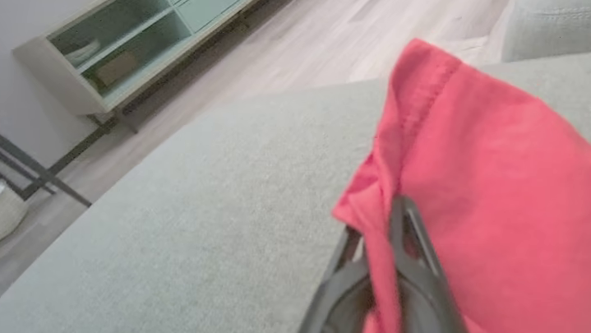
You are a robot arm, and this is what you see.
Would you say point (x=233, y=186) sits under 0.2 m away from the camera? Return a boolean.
false
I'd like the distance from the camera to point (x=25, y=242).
1.63 m
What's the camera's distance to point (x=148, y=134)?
1.90 m
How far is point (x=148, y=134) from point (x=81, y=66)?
0.38 m
